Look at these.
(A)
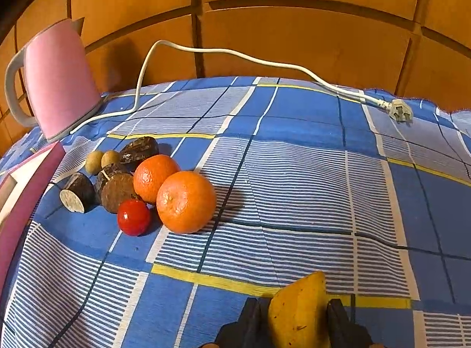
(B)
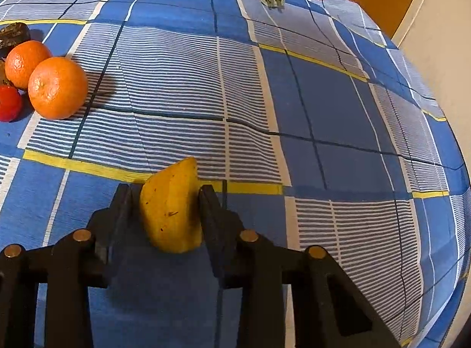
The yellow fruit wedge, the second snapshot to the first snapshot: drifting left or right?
Right

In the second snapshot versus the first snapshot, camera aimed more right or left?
Right

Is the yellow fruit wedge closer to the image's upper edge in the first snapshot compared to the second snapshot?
No

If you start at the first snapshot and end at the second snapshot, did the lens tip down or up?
Down

